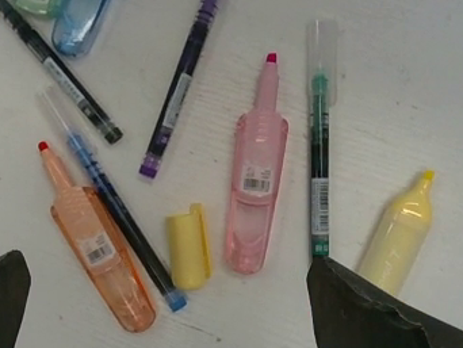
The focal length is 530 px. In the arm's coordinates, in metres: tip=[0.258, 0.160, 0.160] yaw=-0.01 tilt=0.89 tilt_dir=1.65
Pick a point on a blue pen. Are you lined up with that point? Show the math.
Blue pen: at (114, 203)
Going straight down, the gripper lands at: (202, 243)
Gap right in the picture ≈ -0.048 m
Gap up in the picture ≈ 0.021 m
Picture right, in the arm's axes = (cos(yaw), sin(yaw)) = (cos(-0.01), sin(-0.01)) = (1.000, -0.010)
Picture up, in the arm's axes = (-sin(yaw), cos(yaw)) = (0.010, 1.000)
Move = gap right × picture right + gap up × picture up = -0.048 × (1.000, -0.010) + 0.021 × (0.010, 1.000) = (-0.048, 0.021) m
New position = tip + move = (0.258, 0.160) + (-0.048, 0.021) = (0.210, 0.181) m
Length of the move = √((-0.048)² + 0.021²) = 0.052 m
Lined up (within 0.02 m)? 0.052 ≥ 0.02, so no
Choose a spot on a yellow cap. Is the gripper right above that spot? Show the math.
Yellow cap: at (190, 245)
Going straight down, the gripper lands at: (202, 243)
Gap right in the picture ≈ -0.006 m
Gap up in the picture ≈ -0.001 m
Picture right, in the arm's axes = (cos(yaw), sin(yaw)) = (cos(-0.01), sin(-0.01)) = (1.000, -0.010)
Picture up, in the arm's axes = (-sin(yaw), cos(yaw)) = (0.010, 1.000)
Move = gap right × picture right + gap up × picture up = -0.006 × (1.000, -0.010) + (-0.001) × (0.010, 1.000) = (-0.006, -0.001) m
New position = tip + move = (0.258, 0.160) + (-0.006, -0.001) = (0.252, 0.159) m
Length of the move = √((-0.006)² + (-0.001)²) = 0.006 m
Lined up (within 0.02 m)? 0.006 < 0.02, so yes
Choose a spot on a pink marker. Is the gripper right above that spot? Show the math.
Pink marker: at (257, 184)
Going straight down, the gripper lands at: (202, 243)
Gap right in the picture ≈ 0.029 m
Gap up in the picture ≈ 0.030 m
Picture right, in the arm's axes = (cos(yaw), sin(yaw)) = (cos(-0.01), sin(-0.01)) = (1.000, -0.010)
Picture up, in the arm's axes = (-sin(yaw), cos(yaw)) = (0.010, 1.000)
Move = gap right × picture right + gap up × picture up = 0.029 × (1.000, -0.010) + 0.030 × (0.010, 1.000) = (0.029, 0.030) m
New position = tip + move = (0.258, 0.160) + (0.029, 0.030) = (0.287, 0.190) m
Length of the move = √(0.029² + 0.030²) = 0.042 m
Lined up (within 0.02 m)? 0.042 ≥ 0.02, so no
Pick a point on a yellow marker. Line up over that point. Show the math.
Yellow marker: at (394, 233)
Going straight down, the gripper lands at: (202, 243)
Gap right in the picture ≈ 0.099 m
Gap up in the picture ≈ 0.006 m
Picture right, in the arm's axes = (cos(yaw), sin(yaw)) = (cos(-0.01), sin(-0.01)) = (1.000, -0.010)
Picture up, in the arm's axes = (-sin(yaw), cos(yaw)) = (0.010, 1.000)
Move = gap right × picture right + gap up × picture up = 0.099 × (1.000, -0.010) + 0.006 × (0.010, 1.000) = (0.099, 0.005) m
New position = tip + move = (0.258, 0.160) + (0.099, 0.005) = (0.357, 0.165) m
Length of the move = √(0.099² + 0.005²) = 0.099 m
Lined up to begin with (within 0.02 m)? 0.099 ≥ 0.02, so no
